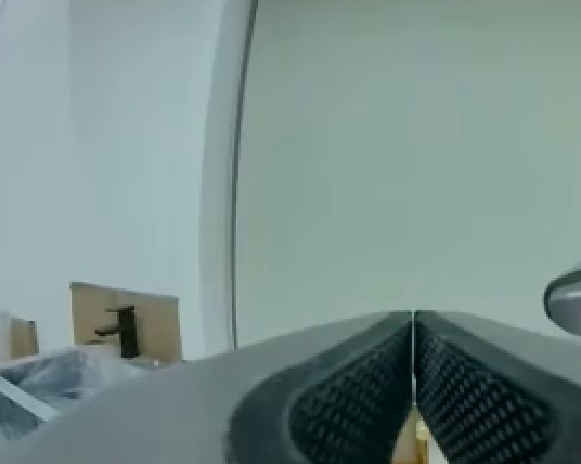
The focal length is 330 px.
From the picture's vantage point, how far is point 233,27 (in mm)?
1260

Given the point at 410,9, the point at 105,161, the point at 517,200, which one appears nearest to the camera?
the point at 517,200

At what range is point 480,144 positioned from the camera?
1.002 metres

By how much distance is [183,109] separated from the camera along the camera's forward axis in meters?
1.228

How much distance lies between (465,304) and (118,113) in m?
1.565

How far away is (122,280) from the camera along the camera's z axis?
131.9cm

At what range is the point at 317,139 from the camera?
1.218 m

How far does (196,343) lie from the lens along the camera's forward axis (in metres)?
1.183

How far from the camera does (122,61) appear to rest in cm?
139.3

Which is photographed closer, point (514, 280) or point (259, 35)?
point (514, 280)

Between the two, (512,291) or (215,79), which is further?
(215,79)

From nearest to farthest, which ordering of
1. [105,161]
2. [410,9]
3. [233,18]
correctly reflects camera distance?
[410,9] → [233,18] → [105,161]

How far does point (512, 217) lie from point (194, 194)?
112.0 centimetres

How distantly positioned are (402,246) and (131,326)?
3.195 ft

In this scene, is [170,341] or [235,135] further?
[235,135]

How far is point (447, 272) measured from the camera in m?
1.055

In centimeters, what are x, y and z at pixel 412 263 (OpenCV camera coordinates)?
(41.1, 12.1, 109.6)

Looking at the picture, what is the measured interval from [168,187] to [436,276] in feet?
3.292

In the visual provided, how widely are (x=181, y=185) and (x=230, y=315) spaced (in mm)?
503

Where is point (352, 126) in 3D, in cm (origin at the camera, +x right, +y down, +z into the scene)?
(21.8, -39.0, 117.2)

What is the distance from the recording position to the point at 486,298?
1.008m

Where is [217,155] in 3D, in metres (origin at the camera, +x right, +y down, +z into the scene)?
(-0.280, -0.278, 1.255)

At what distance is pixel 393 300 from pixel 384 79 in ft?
2.727
